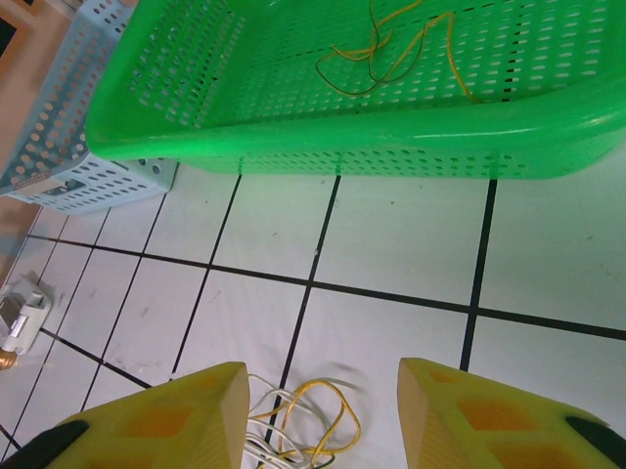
From the camera's viewpoint, the closer of point (99, 438) and point (122, 21) is point (99, 438).
The z-distance from the camera to point (515, 282) is 18.1 centimeters.
From the lens, point (431, 319) is about 19.7 centimeters away.
Between point (184, 135) and point (101, 156), the one closer to the camera is point (184, 135).
Straight-line distance, point (122, 21) to point (101, 156): 36.2 centimeters.
As far as I can tell, point (357, 191) is 25.2 centimeters from the camera.
A string stretched from point (515, 282) to point (431, 319) would measure 4.3 centimeters.
